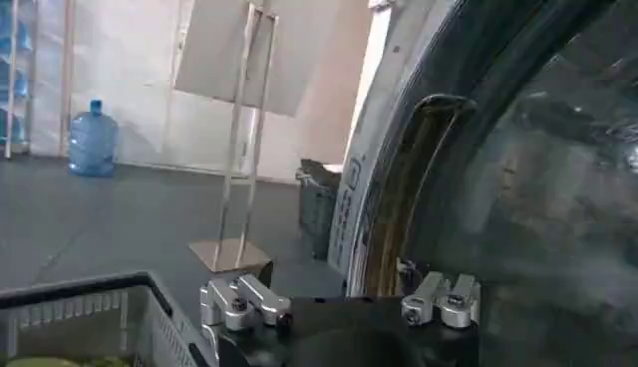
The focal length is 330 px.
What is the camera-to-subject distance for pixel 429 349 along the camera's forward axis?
0.382 feet

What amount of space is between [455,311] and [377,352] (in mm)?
38

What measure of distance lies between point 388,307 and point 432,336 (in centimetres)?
2.4

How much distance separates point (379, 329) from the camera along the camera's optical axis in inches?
4.97

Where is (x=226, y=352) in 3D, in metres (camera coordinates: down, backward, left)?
(0.059, -0.120, 0.035)

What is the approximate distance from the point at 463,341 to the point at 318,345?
0.055 meters

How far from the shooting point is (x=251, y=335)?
4.75 inches

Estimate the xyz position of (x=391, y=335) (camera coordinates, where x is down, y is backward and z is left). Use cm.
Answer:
(5.4, -12.3, -2.5)

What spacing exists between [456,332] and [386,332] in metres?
0.028

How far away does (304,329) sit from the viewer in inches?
4.96

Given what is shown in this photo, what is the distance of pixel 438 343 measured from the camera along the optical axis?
0.120 metres

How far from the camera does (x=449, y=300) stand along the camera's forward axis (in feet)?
0.458

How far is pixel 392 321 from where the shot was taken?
0.132 m

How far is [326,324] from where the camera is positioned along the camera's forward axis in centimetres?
13.1
